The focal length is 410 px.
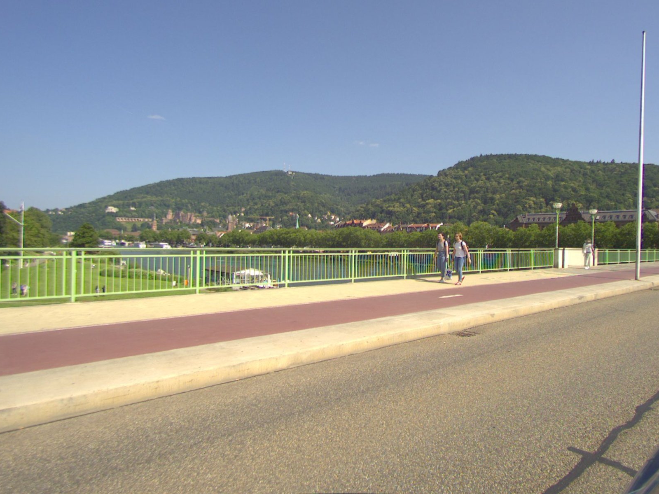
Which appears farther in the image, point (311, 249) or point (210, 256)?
point (311, 249)

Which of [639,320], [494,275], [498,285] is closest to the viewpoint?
[639,320]

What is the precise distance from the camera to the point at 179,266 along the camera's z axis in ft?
31.1

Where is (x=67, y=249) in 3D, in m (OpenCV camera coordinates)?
(-5.07, 0.04, 8.13)

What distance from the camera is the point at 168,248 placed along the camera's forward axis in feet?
30.5

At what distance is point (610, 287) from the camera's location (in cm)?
1297

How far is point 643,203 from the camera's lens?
16.2m

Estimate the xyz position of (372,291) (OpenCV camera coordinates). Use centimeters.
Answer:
(113, 112, 1069)

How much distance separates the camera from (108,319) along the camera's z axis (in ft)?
22.0

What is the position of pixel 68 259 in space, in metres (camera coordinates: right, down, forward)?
(-4.95, 0.24, 7.97)

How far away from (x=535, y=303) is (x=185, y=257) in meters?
8.11

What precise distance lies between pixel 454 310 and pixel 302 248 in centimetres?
482

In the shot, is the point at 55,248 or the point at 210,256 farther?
the point at 210,256

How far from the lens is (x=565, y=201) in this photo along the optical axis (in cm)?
2193

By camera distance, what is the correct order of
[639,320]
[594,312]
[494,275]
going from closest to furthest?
[639,320], [594,312], [494,275]

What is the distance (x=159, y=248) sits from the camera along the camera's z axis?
9.16 m

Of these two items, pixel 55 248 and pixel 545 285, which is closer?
pixel 55 248

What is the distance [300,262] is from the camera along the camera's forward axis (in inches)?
453

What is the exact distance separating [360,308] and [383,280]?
5367mm

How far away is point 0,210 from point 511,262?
9322 centimetres

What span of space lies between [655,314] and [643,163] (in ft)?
34.1

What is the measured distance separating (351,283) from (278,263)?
8.57 feet

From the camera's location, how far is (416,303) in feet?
29.2
